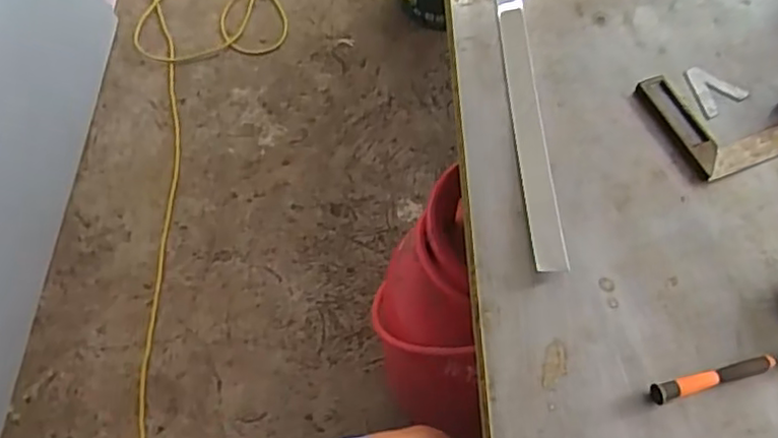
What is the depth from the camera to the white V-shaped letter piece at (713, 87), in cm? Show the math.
Edges: (688, 69), (716, 116)
Real size across the view ~ 5.2 cm
Size in pixels = sqrt((716 - 688)**2 + (116 - 69)**2) = 55 px
Focal length ~ 690 px
Distance from the camera = focal length * real size / size in pixels = 690 * 5.2 / 55 = 65.2 cm
